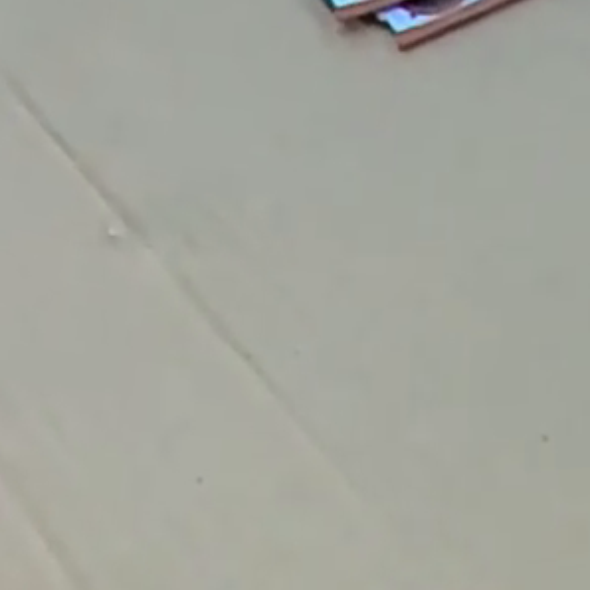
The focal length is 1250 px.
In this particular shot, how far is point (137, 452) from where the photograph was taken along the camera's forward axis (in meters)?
0.250

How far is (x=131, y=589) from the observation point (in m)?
0.233

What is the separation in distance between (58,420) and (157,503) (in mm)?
30

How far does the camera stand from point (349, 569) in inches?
9.08

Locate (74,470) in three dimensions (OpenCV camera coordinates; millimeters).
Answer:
(-43, 34, 250)

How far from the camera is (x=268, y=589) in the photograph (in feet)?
0.759

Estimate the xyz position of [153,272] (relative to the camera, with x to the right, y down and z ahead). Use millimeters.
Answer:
(-30, -5, 275)

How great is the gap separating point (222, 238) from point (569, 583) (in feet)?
0.347

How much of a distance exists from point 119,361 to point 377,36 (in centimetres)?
10.5

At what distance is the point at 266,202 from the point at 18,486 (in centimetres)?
8.0

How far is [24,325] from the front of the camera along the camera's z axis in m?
0.274

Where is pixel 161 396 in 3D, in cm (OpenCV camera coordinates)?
(-2.7, 2.1, 25.6)

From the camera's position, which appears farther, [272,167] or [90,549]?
[272,167]

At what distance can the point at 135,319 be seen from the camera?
26.8 cm

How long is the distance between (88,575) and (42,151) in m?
0.109

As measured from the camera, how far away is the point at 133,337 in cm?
26.5

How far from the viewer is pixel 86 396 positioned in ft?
0.853

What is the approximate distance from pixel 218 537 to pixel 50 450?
0.132ft

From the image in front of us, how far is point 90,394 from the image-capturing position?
0.261 m
